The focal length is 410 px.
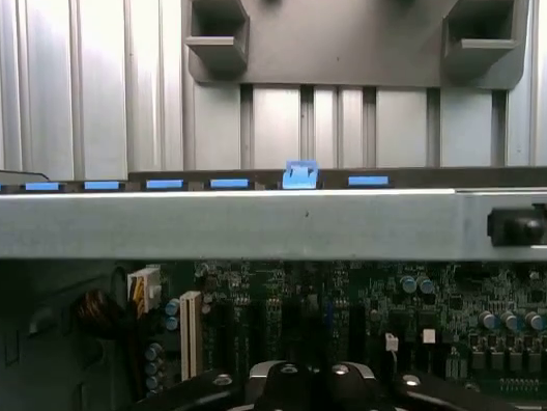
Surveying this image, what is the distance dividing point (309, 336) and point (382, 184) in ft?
0.51

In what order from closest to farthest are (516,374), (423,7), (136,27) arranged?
(516,374), (423,7), (136,27)

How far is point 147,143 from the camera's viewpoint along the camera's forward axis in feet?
0.92

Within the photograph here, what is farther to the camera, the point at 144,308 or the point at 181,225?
the point at 144,308

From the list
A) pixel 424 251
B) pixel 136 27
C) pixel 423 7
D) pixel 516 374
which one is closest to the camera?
pixel 424 251

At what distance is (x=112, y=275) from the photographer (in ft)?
0.79

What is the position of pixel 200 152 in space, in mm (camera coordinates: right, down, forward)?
(-49, -35, 275)

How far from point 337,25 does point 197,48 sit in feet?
0.29

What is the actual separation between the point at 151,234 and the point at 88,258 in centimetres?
1.9

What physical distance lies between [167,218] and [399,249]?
0.186 ft

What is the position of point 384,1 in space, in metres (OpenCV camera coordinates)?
(0.069, -0.127, 0.255)

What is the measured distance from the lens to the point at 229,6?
0.24 meters

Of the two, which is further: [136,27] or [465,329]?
[136,27]

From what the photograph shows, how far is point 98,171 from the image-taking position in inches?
11.13

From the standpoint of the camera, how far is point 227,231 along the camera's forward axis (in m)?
0.10

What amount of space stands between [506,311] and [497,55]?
14.5 centimetres

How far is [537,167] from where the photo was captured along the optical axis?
233 mm

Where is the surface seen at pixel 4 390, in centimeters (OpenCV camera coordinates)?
(-10.6, 7.3, 15.9)

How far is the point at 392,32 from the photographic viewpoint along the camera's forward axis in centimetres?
25.5

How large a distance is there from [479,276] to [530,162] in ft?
0.27

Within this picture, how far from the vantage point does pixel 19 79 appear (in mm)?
287

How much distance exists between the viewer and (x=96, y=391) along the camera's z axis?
22.1 centimetres

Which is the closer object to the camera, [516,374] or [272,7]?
[516,374]
